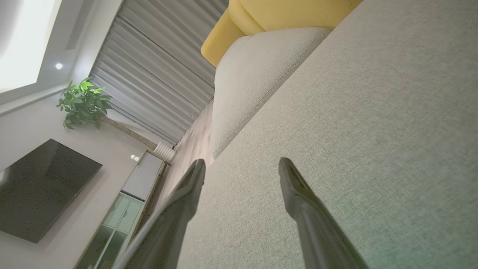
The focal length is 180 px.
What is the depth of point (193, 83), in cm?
358.9
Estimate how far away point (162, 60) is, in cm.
333.8
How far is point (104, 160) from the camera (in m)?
2.721
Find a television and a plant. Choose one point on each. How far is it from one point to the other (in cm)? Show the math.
Television: pixel (41, 187), depth ≈ 191.0 cm
Plant: pixel (84, 103), depth ≈ 275.8 cm
Difference across the image ≈ 114.6 cm
Depth difference = 275.8 − 191.0 = 84.8 cm
Total distance = √(difference across the image² + depth difference²) = √(114.6² + 84.8²) = 142.6 cm
